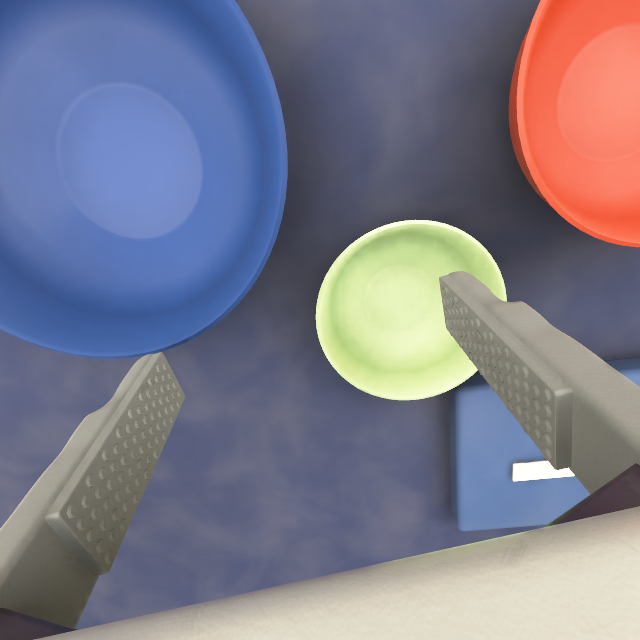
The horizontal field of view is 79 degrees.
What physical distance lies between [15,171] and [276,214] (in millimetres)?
131

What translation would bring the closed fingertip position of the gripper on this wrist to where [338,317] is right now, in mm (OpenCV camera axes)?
(15, -9, 48)

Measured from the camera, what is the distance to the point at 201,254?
0.186 meters

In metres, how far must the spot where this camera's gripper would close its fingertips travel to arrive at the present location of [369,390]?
0.054

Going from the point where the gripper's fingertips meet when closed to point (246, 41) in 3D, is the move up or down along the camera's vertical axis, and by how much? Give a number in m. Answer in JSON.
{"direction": "up", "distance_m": 0.098}

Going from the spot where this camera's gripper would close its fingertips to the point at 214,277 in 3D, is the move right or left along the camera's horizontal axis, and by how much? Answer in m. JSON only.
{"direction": "left", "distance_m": 0.044}

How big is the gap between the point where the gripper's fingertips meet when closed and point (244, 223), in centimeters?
6.7

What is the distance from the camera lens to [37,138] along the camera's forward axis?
0.573 feet

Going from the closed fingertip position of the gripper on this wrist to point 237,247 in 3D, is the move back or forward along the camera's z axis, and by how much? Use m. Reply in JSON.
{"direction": "forward", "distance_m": 0.032}

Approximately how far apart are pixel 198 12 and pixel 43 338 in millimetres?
141

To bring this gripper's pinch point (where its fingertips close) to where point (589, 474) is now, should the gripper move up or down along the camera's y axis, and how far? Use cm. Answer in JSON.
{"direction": "down", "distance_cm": 2.3}

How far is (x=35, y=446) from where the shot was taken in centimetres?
24.2

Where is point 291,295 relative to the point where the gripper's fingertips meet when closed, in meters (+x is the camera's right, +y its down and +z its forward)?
(-0.010, -0.021, 0.061)

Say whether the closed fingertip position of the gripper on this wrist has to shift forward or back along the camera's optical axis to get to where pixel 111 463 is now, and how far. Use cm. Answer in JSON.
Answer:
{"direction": "back", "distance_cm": 4.4}

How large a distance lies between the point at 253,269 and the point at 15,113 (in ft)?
0.426

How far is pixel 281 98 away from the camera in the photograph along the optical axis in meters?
0.177

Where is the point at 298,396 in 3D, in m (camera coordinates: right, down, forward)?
(-0.013, 0.045, 0.226)

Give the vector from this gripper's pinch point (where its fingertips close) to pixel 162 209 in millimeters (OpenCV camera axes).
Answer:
(-71, -61, 41)

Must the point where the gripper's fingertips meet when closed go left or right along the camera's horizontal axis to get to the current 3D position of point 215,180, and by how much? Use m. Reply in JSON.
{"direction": "left", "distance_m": 0.043}

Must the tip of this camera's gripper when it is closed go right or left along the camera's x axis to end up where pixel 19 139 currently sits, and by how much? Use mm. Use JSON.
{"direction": "left", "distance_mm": 129}
